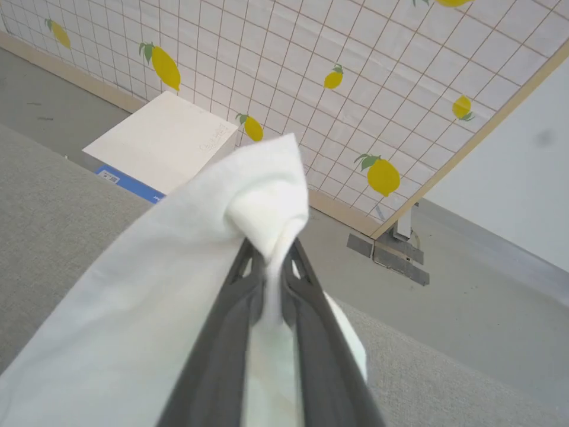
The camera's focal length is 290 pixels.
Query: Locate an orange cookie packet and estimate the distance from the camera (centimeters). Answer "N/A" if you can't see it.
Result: N/A
